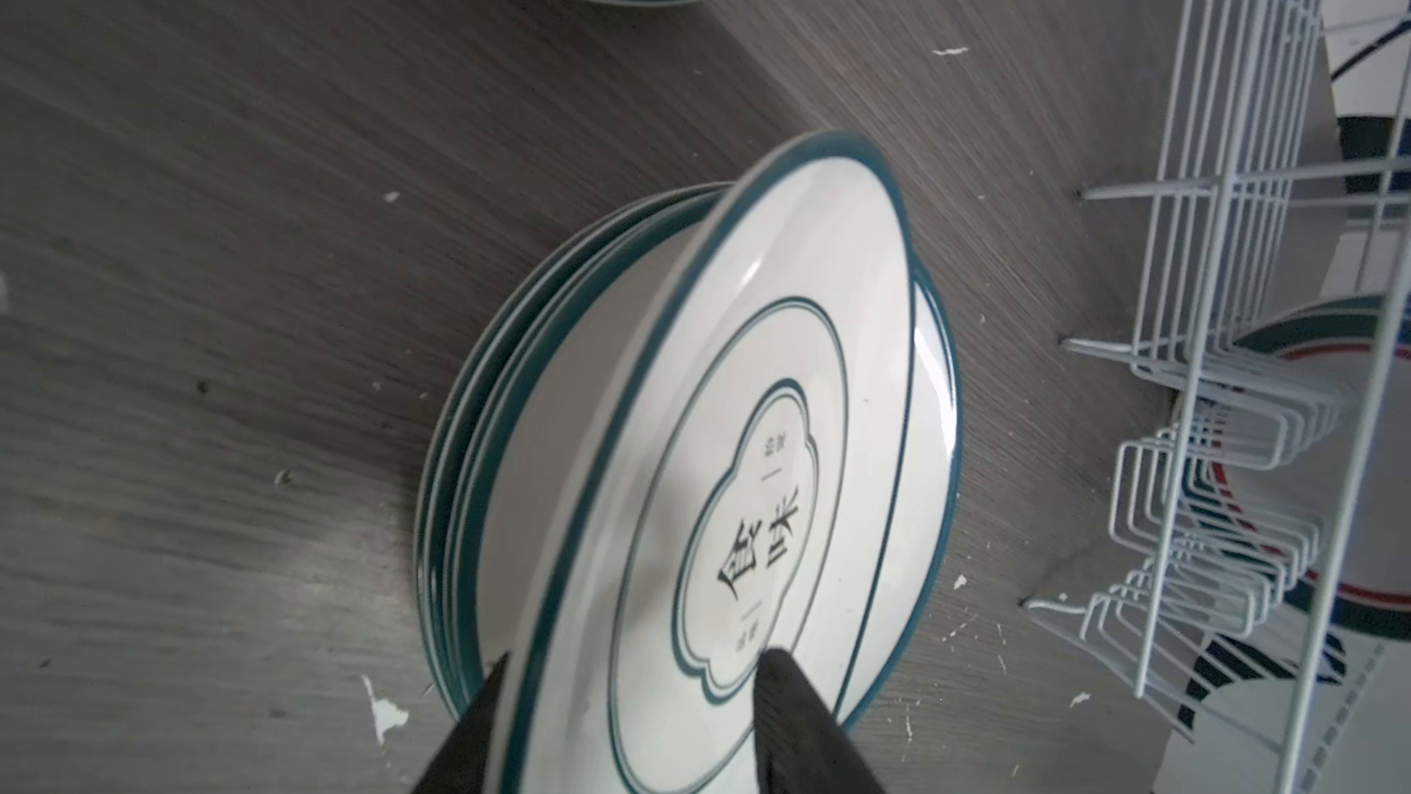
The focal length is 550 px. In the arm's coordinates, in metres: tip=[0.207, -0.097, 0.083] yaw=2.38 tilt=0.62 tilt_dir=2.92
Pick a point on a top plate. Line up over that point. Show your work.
Top plate: at (738, 497)
Going straight down, the gripper lands at: (504, 529)
Error right in the image ≈ 0.037 m
Error up in the image ≈ 0.020 m
Image right, in the arm's axes = (cos(yaw), sin(yaw)) = (cos(2.38), sin(2.38)) = (-0.724, 0.690)
Image up, in the arm's axes = (-sin(yaw), cos(yaw)) = (-0.690, -0.724)
Move = error right × image right + error up × image up = 0.037 × (-0.724, 0.690) + 0.020 × (-0.690, -0.724) = (-0.041, 0.011) m
New position = tip + move = (0.207, -0.097) + (-0.041, 0.011) = (0.166, -0.086) m
Length of the move = √((-0.041)² + 0.011²) = 0.042 m
Lined up before the move (within 0.02 m)? 0.042 ≥ 0.02, so no
